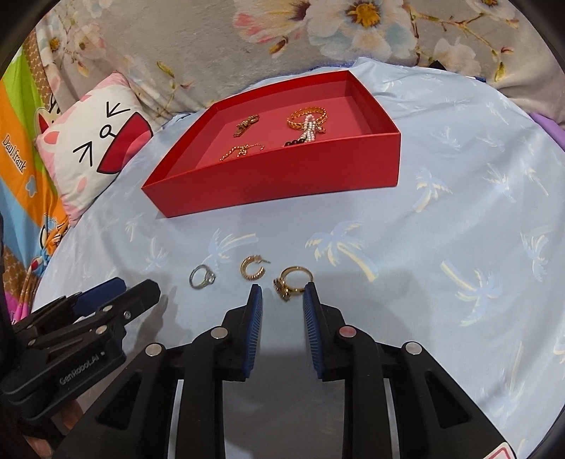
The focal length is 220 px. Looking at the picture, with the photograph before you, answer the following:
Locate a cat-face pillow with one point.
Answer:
(95, 148)

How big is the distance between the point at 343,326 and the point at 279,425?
67 mm

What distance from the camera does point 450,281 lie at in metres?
0.103

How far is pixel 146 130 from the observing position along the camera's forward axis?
0.443 metres

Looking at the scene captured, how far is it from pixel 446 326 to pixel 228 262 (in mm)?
153

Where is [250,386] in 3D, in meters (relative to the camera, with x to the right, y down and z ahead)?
(-0.018, 0.083, 0.101)

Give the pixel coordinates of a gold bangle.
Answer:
(306, 117)

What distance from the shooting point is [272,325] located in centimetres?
12.1

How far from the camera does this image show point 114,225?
267 millimetres

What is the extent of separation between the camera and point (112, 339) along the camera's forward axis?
0.078 meters

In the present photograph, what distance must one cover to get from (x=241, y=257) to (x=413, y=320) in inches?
4.85

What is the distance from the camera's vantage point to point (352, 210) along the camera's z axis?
159 mm

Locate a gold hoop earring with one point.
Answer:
(253, 271)

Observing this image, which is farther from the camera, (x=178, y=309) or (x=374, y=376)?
(x=178, y=309)

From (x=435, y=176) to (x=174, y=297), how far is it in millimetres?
244

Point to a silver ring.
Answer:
(202,276)

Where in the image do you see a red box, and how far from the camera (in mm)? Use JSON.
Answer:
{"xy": [283, 184], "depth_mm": 173}

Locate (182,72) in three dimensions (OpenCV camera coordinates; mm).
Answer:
(-254, -413, 386)

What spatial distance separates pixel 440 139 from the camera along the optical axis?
0.183m

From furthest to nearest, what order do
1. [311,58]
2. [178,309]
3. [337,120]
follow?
1. [311,58]
2. [337,120]
3. [178,309]

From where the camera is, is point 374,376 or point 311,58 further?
point 311,58

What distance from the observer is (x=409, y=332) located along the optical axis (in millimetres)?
96
